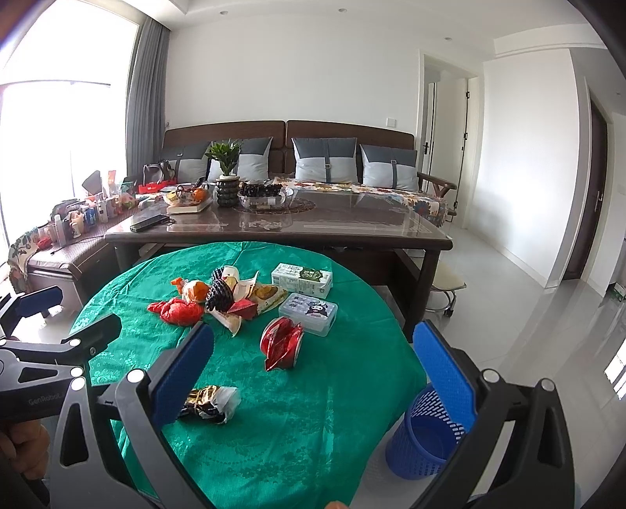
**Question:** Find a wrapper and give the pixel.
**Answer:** 211,401

